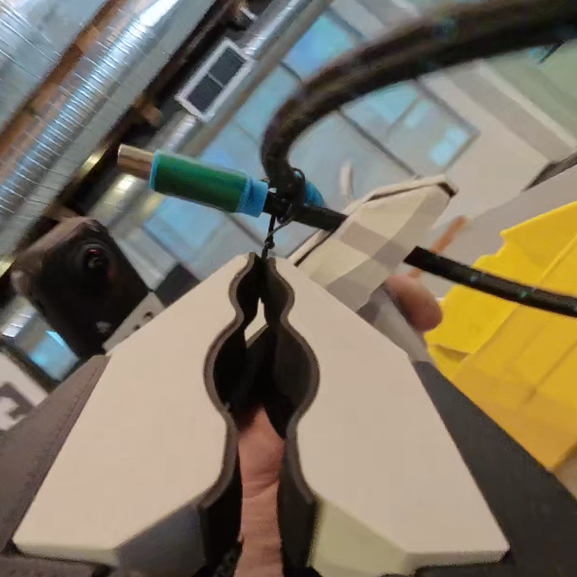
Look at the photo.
measured distance the spot at pixel (330, 451) to the spot at pixel (418, 554) (inches) = 0.7
distance camera to the spot at pixel (45, 186) (inches) = 135.1
distance camera to the spot at pixel (103, 150) (inches) = 178.1
depth at the spot at pixel (248, 467) (inches) = 7.6
